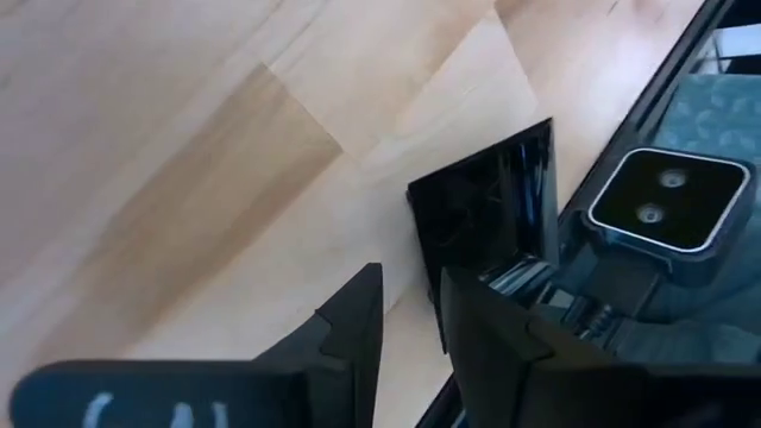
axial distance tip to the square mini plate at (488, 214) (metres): 0.034
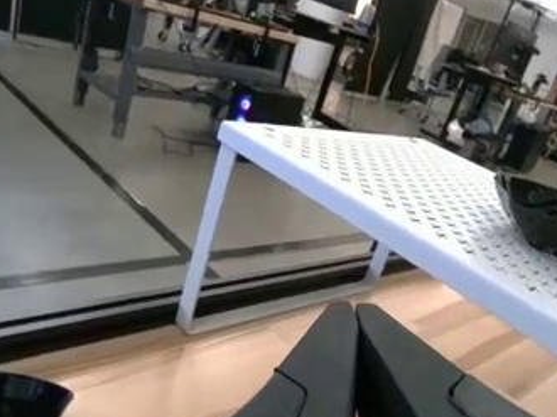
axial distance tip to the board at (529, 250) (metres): 0.173
